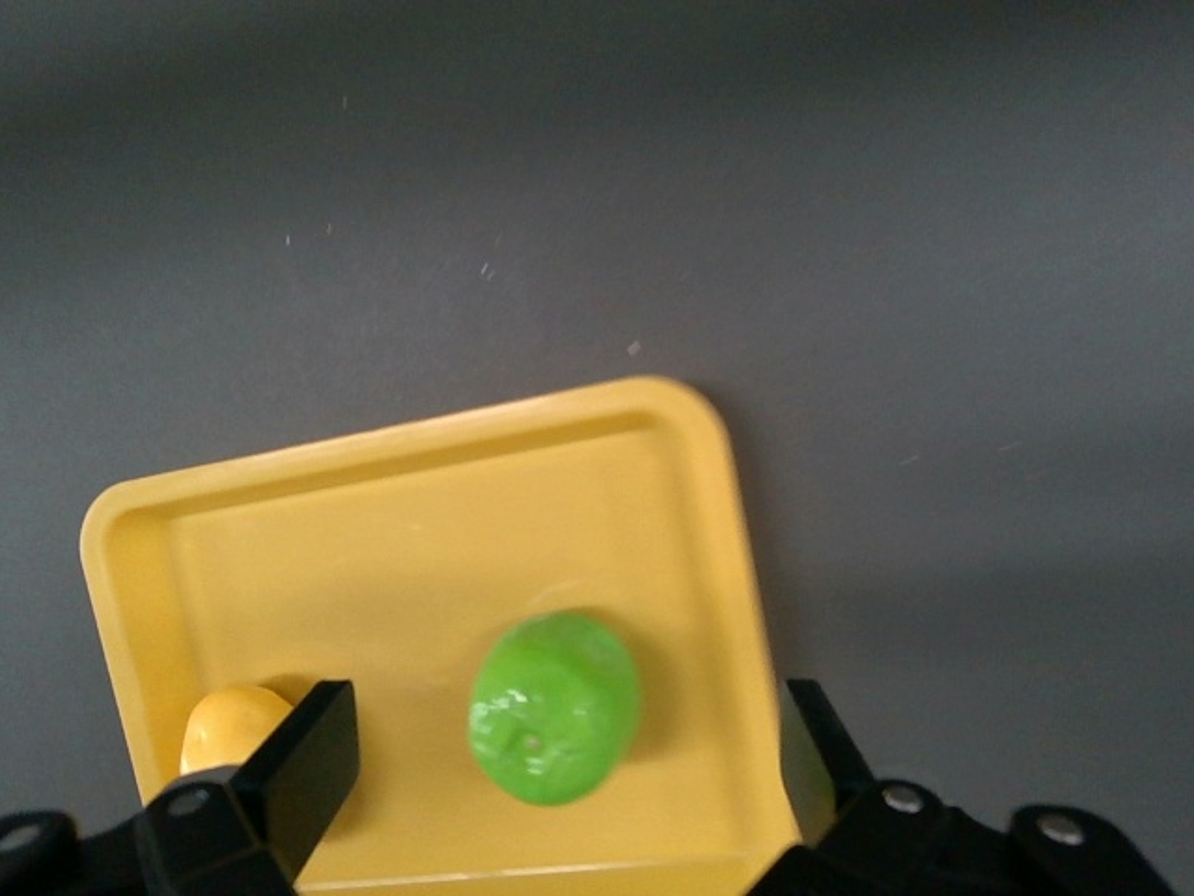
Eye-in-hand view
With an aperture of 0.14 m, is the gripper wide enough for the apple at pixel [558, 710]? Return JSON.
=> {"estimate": true}
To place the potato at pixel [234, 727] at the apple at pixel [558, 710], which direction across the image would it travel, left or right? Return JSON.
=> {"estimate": "right"}
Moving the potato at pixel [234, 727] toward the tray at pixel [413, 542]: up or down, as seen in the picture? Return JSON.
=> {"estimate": "up"}
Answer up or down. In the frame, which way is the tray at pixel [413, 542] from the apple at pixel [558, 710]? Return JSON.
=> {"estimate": "up"}
